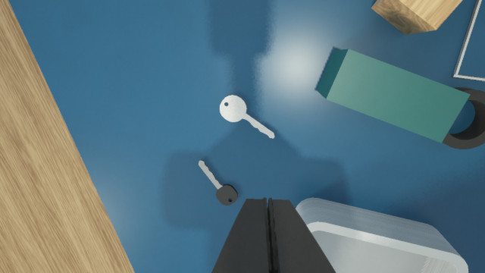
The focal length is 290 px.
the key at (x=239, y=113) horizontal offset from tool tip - Left: 1.4 centimetres.
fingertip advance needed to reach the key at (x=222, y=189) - 12.8 centimetres.
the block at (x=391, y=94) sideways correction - Right: 8.9 centimetres.
